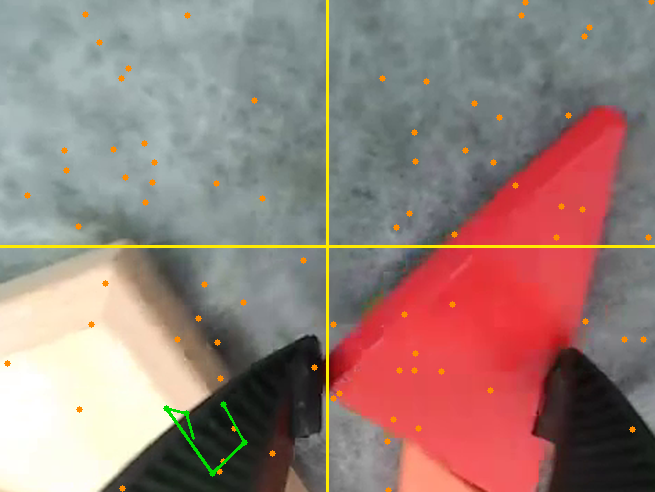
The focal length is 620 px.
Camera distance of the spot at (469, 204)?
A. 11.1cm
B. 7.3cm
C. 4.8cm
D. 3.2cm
A

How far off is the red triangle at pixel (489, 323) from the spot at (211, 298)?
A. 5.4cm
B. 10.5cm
A

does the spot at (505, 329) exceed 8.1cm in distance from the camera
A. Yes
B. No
A

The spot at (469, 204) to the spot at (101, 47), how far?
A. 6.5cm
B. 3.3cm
A

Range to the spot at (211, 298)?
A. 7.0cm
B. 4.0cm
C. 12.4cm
C

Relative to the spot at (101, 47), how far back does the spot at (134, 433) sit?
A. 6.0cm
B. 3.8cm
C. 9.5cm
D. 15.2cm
B

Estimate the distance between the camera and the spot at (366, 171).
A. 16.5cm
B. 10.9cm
B

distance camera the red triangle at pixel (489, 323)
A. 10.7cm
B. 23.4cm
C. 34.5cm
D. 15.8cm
A

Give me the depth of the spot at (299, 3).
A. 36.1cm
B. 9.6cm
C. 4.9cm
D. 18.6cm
B

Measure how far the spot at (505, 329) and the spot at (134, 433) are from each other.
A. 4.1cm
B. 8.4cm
B

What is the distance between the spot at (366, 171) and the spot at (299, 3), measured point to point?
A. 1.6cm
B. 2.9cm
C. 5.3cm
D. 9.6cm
B

